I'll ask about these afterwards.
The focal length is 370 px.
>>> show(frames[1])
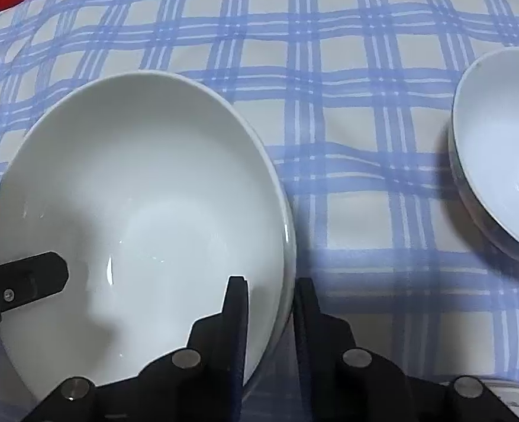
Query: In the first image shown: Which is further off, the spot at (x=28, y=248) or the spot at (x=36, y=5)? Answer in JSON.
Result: {"value": "spot at (x=36, y=5)"}
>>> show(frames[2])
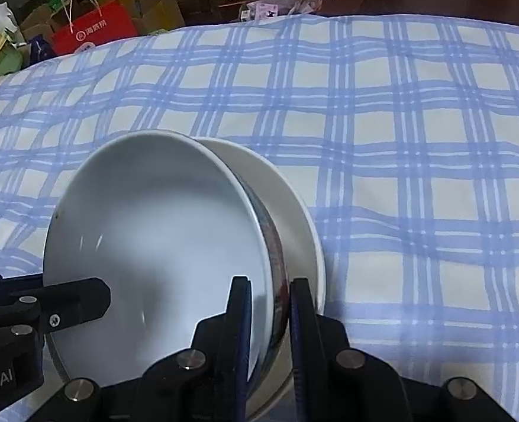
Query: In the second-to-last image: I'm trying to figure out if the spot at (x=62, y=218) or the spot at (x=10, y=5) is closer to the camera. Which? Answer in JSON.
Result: {"value": "spot at (x=62, y=218)"}
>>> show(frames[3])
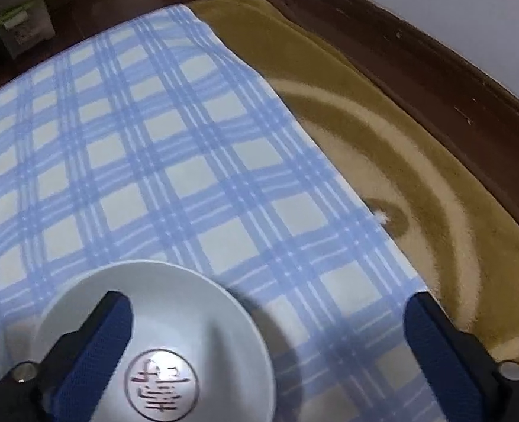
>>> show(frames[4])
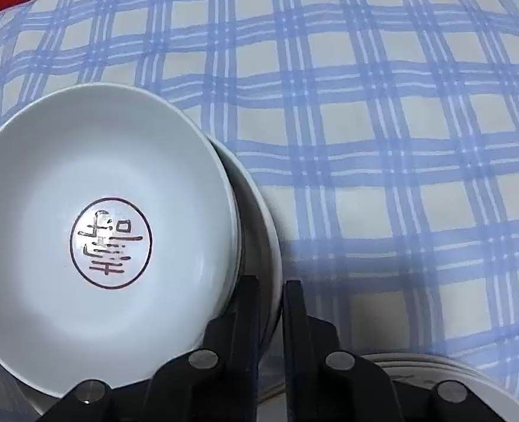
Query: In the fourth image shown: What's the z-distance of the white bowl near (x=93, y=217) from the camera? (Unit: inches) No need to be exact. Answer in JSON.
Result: {"value_in": 6}
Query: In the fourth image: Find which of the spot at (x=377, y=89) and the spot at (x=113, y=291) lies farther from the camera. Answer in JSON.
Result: {"value": "spot at (x=377, y=89)"}
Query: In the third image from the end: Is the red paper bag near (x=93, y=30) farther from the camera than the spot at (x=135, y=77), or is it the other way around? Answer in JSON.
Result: {"value": "red paper bag near (x=93, y=30)"}
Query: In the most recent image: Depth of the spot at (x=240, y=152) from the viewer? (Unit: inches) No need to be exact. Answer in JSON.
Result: {"value_in": 8}
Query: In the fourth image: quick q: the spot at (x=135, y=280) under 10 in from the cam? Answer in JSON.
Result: {"value": true}
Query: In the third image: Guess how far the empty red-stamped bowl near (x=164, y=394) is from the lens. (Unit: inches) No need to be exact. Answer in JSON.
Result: {"value_in": 7}
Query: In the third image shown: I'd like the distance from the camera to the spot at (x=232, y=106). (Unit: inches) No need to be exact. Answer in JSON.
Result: {"value_in": 11}
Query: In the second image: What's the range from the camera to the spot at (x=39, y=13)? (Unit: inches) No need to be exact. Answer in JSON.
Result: {"value_in": 37}
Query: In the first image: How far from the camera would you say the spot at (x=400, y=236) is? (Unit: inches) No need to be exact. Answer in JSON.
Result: {"value_in": 6}
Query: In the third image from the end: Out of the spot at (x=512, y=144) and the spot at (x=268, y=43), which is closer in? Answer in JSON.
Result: {"value": "spot at (x=512, y=144)"}
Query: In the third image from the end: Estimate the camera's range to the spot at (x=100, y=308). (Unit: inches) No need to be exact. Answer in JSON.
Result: {"value_in": 6}
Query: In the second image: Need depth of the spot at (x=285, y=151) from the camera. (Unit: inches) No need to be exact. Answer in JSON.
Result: {"value_in": 9}
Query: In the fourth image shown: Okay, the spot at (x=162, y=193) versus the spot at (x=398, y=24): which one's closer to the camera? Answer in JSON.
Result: {"value": "spot at (x=162, y=193)"}
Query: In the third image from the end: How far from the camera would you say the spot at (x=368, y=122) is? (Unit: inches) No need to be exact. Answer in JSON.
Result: {"value_in": 10}
